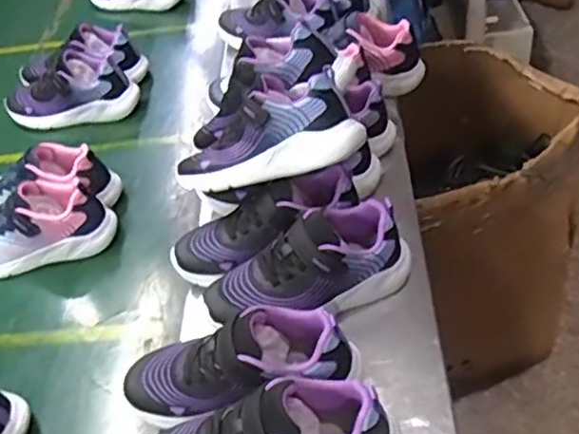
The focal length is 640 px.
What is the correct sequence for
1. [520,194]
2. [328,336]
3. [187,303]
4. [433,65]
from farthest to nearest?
[433,65] > [520,194] > [187,303] > [328,336]

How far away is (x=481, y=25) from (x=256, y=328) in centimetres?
158.4

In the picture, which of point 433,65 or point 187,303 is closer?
point 187,303

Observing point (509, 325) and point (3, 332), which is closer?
point (3, 332)

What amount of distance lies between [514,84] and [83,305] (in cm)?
96.9

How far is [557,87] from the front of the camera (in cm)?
126.8

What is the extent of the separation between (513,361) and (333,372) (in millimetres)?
934

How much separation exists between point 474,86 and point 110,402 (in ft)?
3.38

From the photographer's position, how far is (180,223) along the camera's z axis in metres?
0.85

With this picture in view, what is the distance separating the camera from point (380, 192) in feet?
2.69

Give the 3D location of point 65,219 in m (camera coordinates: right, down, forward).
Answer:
(-0.278, 0.004, 0.798)

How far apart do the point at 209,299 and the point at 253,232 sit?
86 mm

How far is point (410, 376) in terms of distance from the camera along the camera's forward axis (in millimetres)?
623

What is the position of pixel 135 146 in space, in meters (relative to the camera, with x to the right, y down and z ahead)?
(-0.237, -0.108, 0.989)

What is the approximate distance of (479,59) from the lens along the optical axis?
132.3 centimetres

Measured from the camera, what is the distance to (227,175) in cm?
68.1

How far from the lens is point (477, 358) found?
1.31 meters

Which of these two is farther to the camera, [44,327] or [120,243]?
[120,243]

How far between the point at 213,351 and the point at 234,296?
0.10m

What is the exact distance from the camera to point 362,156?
30.57 inches

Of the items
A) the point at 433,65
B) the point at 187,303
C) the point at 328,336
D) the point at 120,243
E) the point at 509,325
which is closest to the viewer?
the point at 328,336

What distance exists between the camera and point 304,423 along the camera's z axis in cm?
53.7

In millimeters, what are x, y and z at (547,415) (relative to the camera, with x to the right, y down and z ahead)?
(547, 422, 1364)
